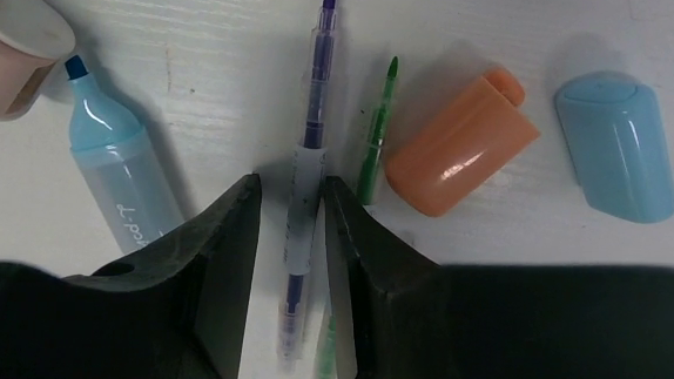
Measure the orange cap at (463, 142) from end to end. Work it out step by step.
Real size ≈ 4.4 cm
Endpoints: (400, 195), (524, 93)
Size in pixels = √((524 - 400)² + (195 - 93)²) = 161 px
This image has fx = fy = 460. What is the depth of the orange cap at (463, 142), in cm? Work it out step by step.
Distance from the camera = focal length · real size / size in pixels = 460 · 4.4 / 161 = 12.6 cm
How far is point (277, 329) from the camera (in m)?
0.176
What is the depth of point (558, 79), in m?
0.130
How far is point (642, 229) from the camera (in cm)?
14.9
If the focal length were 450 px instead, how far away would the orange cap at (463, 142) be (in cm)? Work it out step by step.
Distance from the camera = focal length · real size / size in pixels = 450 · 4.4 / 161 = 12.3 cm
